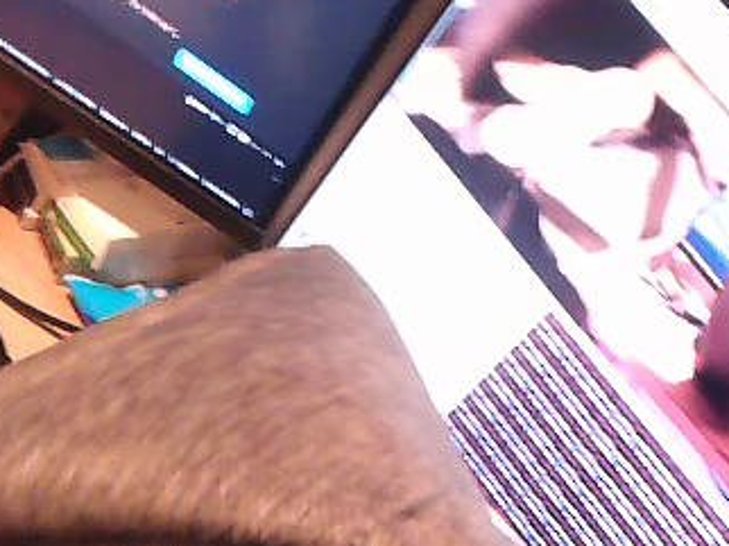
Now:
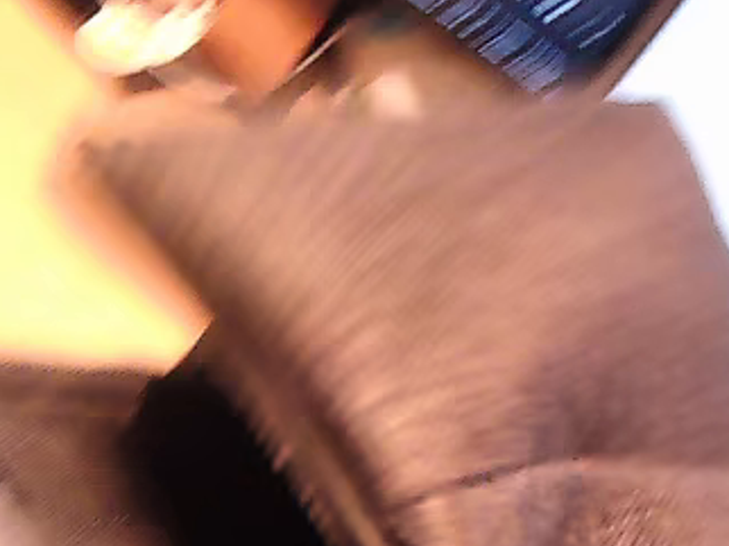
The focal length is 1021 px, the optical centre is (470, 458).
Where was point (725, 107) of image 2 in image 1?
[397, 235]
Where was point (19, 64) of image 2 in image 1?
out of view
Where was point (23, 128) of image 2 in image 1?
out of view
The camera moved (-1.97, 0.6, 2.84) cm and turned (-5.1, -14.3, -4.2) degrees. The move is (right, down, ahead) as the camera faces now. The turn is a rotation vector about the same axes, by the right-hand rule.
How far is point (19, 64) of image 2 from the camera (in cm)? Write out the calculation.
Match in image 1: out of view, so can't triangulate
Depth ≈ 60.0 cm
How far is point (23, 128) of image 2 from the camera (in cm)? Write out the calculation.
Match in image 1: out of view, so can't triangulate
Depth ≈ 58.2 cm
